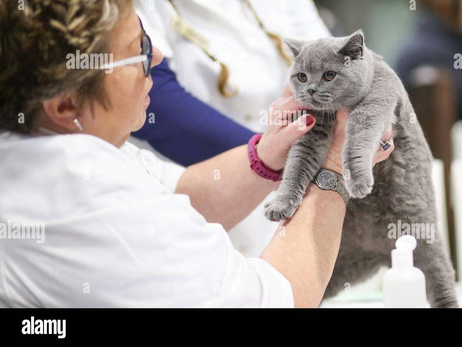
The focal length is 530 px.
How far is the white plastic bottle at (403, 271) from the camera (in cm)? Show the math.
Endpoints: (402, 235), (406, 308)
True size ≈ 11.6 cm
Size in the image = √((406 − 402)² + (308 − 235)²) = 73 px
Depth = focal length × true size ÷ size in the image = 530 × 11.6 ÷ 73 = 84.2 cm
